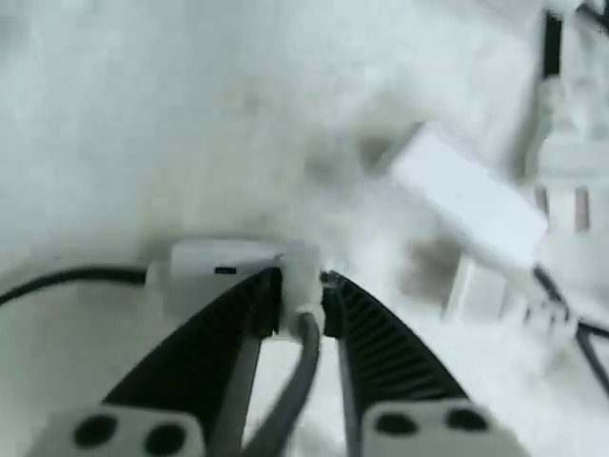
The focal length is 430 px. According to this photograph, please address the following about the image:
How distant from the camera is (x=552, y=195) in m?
0.148

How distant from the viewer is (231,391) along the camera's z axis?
0.292 feet

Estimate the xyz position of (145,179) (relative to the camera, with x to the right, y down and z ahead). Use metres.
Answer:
(-0.053, -0.015, 0.148)

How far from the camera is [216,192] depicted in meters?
0.148

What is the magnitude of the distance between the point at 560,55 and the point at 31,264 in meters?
0.192

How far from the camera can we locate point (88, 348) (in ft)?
0.486

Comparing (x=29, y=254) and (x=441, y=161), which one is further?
(x=29, y=254)

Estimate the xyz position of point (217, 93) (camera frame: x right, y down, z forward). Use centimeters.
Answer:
(-2.8, -4.4, 14.8)

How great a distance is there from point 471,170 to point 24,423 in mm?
168

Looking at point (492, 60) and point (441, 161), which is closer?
point (441, 161)

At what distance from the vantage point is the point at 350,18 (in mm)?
148

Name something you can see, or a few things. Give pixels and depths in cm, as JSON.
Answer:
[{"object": "white plug", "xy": [223, 271], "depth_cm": 14.4}]

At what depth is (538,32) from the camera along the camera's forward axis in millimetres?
146

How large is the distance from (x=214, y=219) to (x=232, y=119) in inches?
1.37

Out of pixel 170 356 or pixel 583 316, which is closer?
pixel 170 356

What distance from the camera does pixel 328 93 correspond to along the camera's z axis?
148 millimetres

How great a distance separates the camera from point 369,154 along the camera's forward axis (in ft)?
0.486

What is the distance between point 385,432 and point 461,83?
0.118 meters
